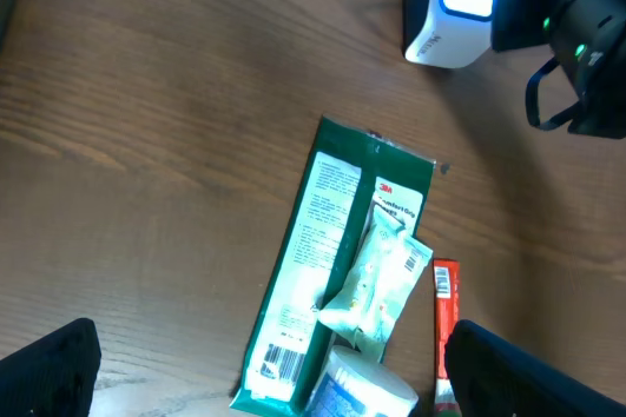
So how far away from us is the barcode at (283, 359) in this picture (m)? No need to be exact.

0.36 m.

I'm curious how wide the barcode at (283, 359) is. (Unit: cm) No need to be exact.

3 cm.

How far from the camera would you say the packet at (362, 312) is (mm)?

353 mm.

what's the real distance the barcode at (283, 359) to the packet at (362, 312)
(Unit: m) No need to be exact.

0.09 m.

